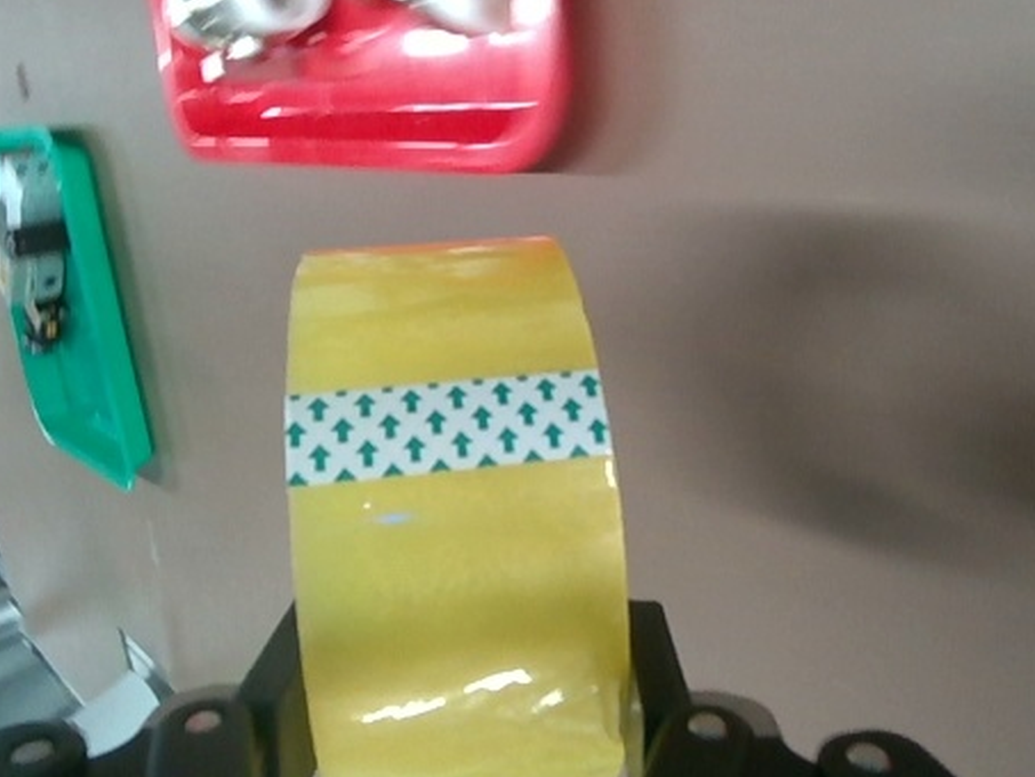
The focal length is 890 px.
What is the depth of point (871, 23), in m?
0.27
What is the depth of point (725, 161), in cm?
31.7
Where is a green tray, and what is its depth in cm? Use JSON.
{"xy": [83, 380], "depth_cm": 90.2}
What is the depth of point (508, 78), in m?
0.37
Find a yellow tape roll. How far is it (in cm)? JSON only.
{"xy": [453, 492], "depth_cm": 12.4}
